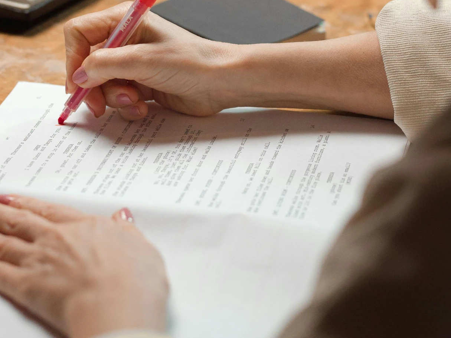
Q1. Find the depth of the gray notepad located at (238,13). [centimetres]
A1. 104.3 cm

Q2. Checking: how far is the typed script page located at (182,156) from my camera right now? [centimetres]
A2. 89.3 cm

Q3. need distance pixel (430,30) to the red pen located at (117,40)
[centimetres]
A3. 22.8 cm

Q4. Would pixel (369,314) be farther from the viewpoint than pixel (280,70)?
A4. nope

Q5. The gray notepad located at (238,13) from the typed script page located at (182,156), distance? [centimetres]
A5. 19.4 cm

